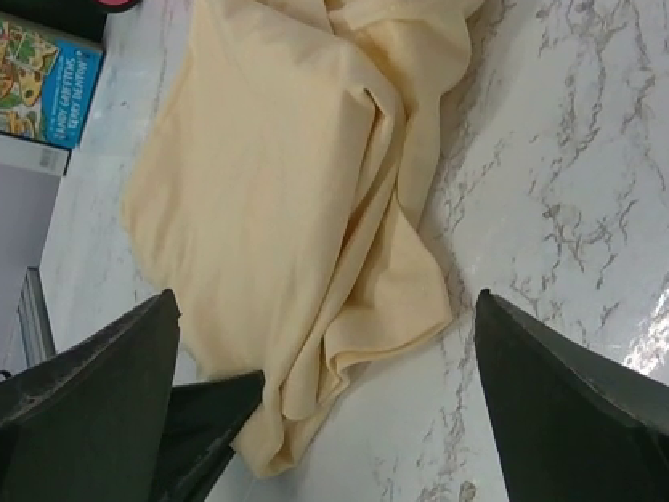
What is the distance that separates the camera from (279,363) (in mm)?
290

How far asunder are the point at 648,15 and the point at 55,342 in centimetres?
74.7

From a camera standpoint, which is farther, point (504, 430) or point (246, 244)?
point (246, 244)

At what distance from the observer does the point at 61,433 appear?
0.086 meters

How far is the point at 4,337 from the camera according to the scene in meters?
0.976

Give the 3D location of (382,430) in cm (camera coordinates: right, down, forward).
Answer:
(2.1, 8.0, 28.3)

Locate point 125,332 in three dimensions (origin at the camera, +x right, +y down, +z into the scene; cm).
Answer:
(-3.9, 1.5, 11.6)

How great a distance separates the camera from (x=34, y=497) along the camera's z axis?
0.079 m

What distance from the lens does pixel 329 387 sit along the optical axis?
291 mm

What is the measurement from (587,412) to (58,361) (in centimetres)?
8.1

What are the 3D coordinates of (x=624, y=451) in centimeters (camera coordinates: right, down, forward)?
(3.4, 2.4, 7.5)

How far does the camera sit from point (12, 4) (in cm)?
66.2

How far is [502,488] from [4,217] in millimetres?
833

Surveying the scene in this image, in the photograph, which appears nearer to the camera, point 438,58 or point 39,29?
point 438,58

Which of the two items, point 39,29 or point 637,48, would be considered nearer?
point 637,48

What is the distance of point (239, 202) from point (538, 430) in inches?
10.45

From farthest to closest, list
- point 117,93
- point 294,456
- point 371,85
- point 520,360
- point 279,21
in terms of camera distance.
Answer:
point 117,93, point 294,456, point 279,21, point 371,85, point 520,360

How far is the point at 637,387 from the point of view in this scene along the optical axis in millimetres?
90

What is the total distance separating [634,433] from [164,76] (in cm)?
53.4

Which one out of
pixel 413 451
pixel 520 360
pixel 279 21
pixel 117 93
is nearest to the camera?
pixel 520 360

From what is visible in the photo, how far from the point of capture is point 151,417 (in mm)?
126

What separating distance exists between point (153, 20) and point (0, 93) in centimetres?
24.1

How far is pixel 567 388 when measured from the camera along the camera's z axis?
0.092 meters
